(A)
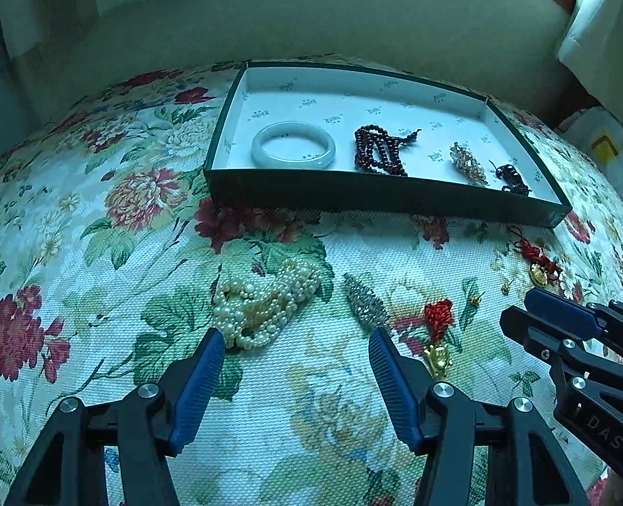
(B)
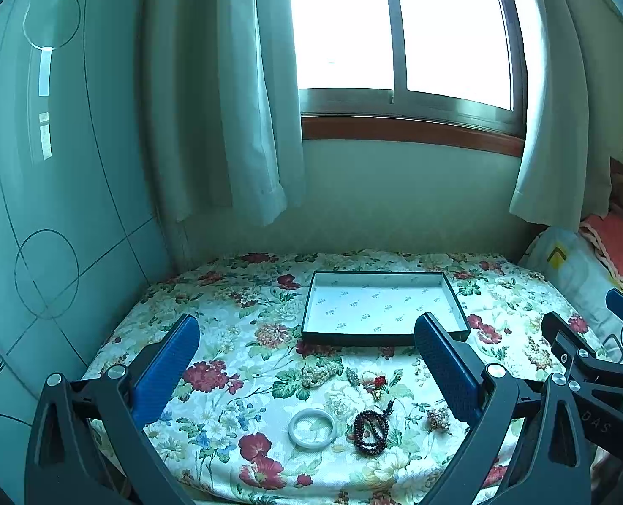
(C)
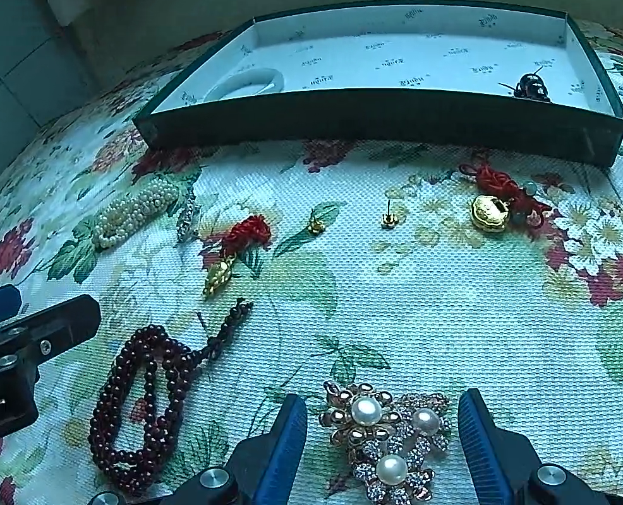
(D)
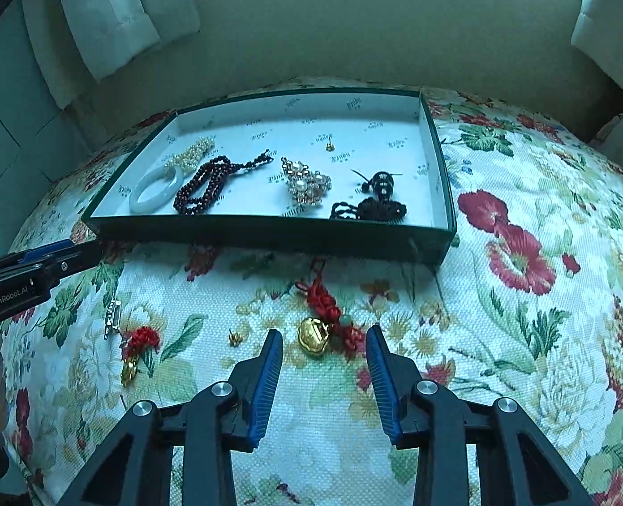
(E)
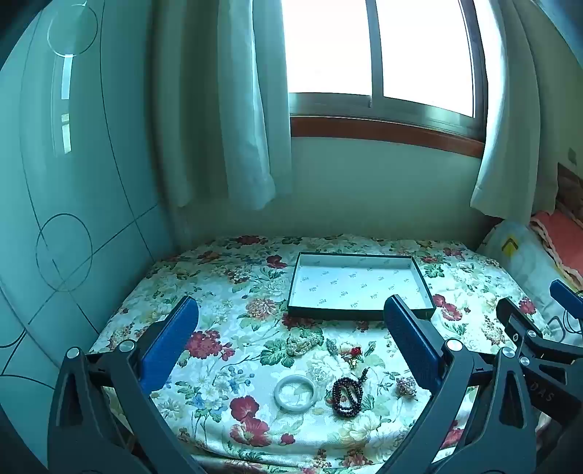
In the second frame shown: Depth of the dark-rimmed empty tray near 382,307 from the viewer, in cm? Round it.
Approximately 55 cm.
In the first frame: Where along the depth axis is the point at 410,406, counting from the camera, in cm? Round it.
Approximately 7 cm.
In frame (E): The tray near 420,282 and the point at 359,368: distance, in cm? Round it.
Approximately 29 cm.
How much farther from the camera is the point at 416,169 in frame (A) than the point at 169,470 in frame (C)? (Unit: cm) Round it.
11 cm.
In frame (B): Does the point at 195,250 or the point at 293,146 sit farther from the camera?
The point at 195,250.
